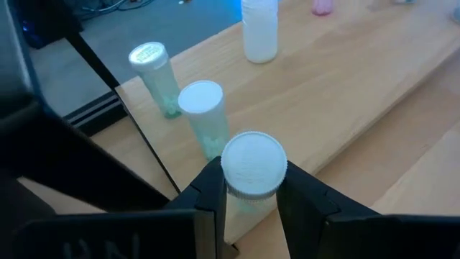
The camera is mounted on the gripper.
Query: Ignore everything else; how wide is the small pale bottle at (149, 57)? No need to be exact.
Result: About 2 centimetres, judging by the image.
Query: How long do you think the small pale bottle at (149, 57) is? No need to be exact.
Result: Maybe 6 centimetres.
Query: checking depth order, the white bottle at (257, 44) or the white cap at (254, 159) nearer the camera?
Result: The white cap is the nearer one.
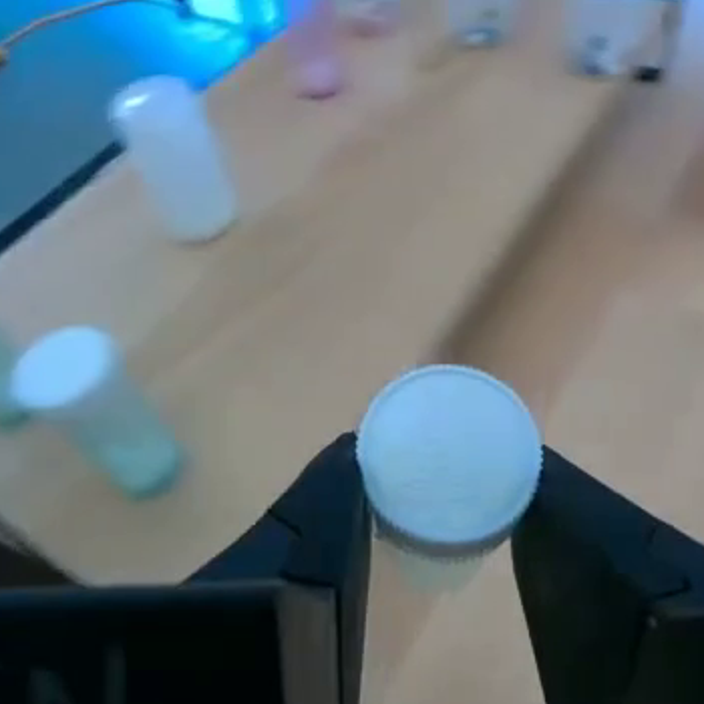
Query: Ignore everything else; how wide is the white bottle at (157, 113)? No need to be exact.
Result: About 3 centimetres, judging by the image.
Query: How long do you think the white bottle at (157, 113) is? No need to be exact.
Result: Maybe 7 centimetres.
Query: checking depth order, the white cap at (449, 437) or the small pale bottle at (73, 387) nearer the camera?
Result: The white cap is the nearer one.
